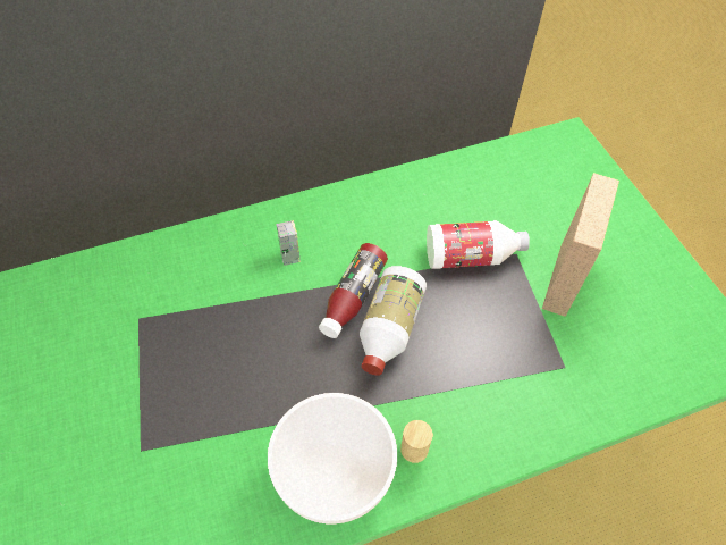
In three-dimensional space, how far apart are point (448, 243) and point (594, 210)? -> 0.210 m.
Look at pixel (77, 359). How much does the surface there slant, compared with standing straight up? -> 90 degrees.
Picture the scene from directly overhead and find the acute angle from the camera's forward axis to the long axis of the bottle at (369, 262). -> 25 degrees.
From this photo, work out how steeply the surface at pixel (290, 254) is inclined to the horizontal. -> 90 degrees.
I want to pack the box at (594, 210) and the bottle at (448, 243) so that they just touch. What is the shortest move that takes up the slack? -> 0.047 m.
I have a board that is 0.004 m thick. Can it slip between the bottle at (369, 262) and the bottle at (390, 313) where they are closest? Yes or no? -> Yes.
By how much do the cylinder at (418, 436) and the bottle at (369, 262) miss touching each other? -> 0.168 m.
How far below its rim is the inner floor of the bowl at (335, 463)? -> 0.072 m.
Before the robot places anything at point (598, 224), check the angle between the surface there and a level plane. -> 0 degrees.
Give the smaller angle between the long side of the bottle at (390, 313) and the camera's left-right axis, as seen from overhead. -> 71 degrees.
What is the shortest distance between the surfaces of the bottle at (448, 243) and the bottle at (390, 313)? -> 0.042 m.
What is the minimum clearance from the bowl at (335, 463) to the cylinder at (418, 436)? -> 0.016 m.
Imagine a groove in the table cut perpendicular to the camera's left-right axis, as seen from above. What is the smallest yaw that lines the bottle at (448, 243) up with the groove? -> 84 degrees.
